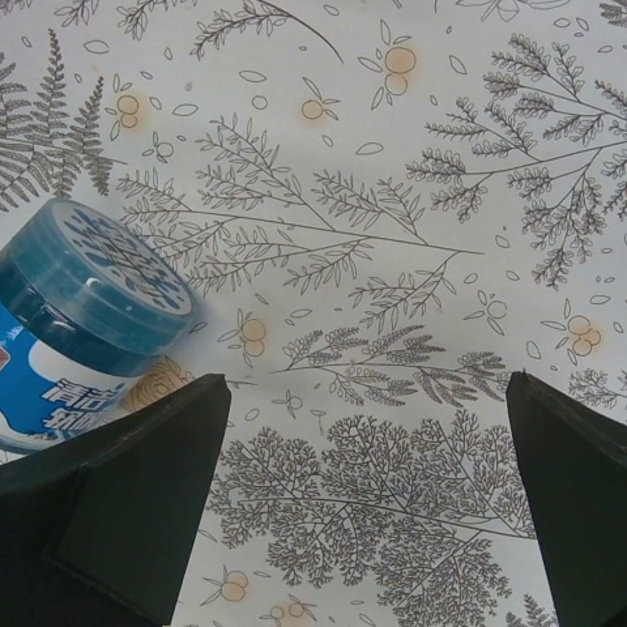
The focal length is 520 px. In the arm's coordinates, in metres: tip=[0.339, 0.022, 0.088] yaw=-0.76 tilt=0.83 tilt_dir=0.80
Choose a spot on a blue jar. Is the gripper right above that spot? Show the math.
Blue jar: pixel (76, 307)
Spot straight below the gripper: (368, 355)
Error right in the picture ≈ -0.091 m
Error up in the picture ≈ 0.024 m
Picture right, in the arm's axes = (cos(yaw), sin(yaw)) = (cos(-0.76), sin(-0.76)) = (0.725, -0.689)
Picture up, in the arm's axes = (-sin(yaw), cos(yaw)) = (0.689, 0.725)
Move = error right * picture right + error up * picture up = -0.091 * (0.725, -0.689) + 0.024 * (0.689, 0.725) = (-0.049, 0.080) m
Goal = tip + move = (0.339, 0.022) + (-0.049, 0.080) = (0.290, 0.102) m
Distance to move = sqrt((-0.049)^2 + 0.080^2) = 0.094 m
Lined up (within 0.02 m)? 0.094 >= 0.02, so no
